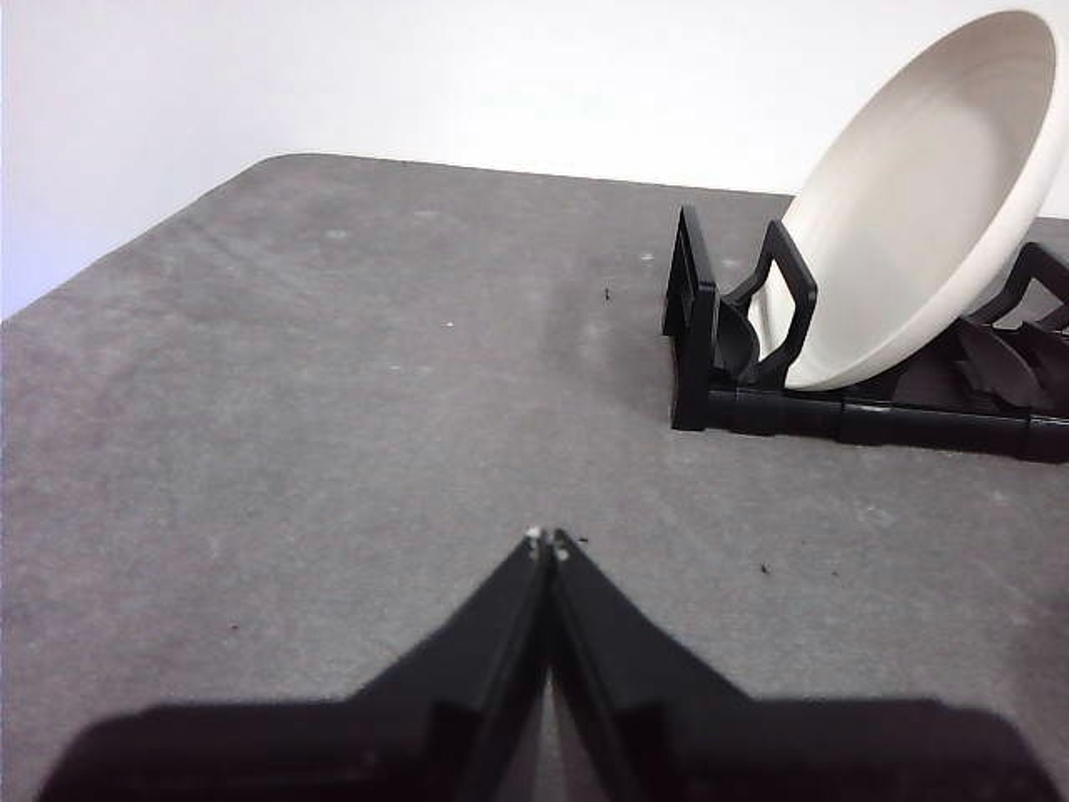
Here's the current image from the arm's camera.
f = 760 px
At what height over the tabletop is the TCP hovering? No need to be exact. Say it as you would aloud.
twelve centimetres

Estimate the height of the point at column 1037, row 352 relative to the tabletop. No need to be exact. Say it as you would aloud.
two centimetres

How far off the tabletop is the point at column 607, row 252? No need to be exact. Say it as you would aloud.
zero centimetres

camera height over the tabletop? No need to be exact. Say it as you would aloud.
twenty-two centimetres

